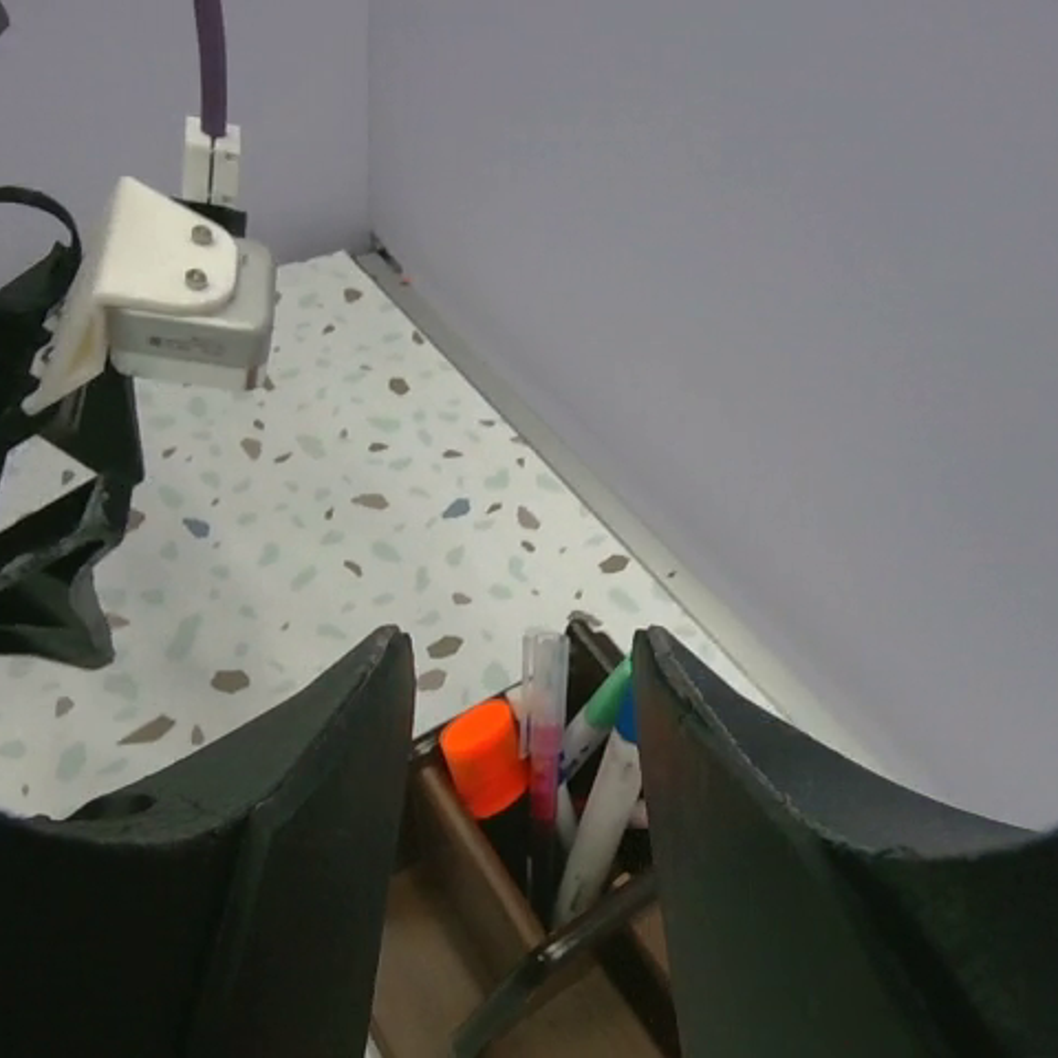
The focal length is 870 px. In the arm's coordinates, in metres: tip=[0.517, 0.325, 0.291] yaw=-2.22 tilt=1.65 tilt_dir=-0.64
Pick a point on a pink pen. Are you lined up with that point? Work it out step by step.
Pink pen: at (543, 730)
Where the gripper would land if lowered vertically: (448, 1028)
Gap right in the picture ≈ 0.022 m
Gap up in the picture ≈ 0.062 m
Picture right, in the arm's axes = (cos(yaw), sin(yaw)) = (cos(-2.22), sin(-2.22)) = (-0.605, -0.797)
Picture up, in the arm's axes = (-sin(yaw), cos(yaw)) = (0.797, -0.605)
Move = gap right · picture right + gap up · picture up = 0.022 · (-0.605, -0.797) + 0.062 · (0.797, -0.605) = (0.036, -0.055) m
Goal = tip + move = (0.517, 0.325) + (0.036, -0.055) = (0.553, 0.270) m
Length of the move = √(0.036² + (-0.055)²) = 0.066 m
Lined up (within 0.02 m)? 0.066 ≥ 0.02, so no
